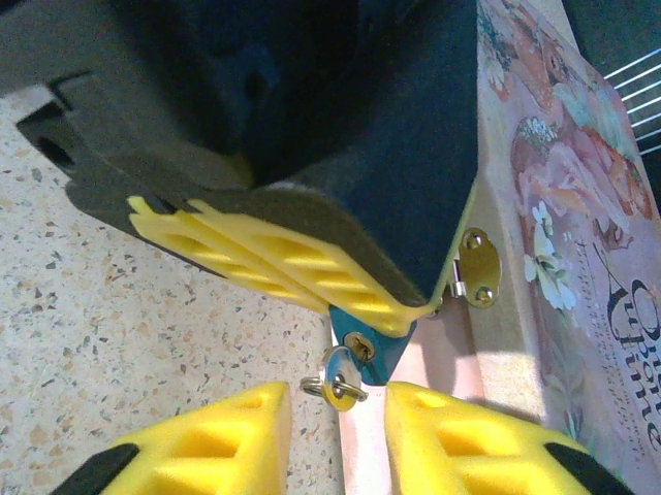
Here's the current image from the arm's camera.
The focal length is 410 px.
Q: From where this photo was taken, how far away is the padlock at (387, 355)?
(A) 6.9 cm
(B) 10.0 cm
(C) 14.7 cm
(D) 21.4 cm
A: B
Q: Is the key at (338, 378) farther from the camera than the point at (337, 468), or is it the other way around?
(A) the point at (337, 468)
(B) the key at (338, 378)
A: A
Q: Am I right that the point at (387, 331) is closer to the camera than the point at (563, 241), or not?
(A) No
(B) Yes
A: B
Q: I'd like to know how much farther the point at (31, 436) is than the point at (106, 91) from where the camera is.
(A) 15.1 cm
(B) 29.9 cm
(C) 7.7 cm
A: C
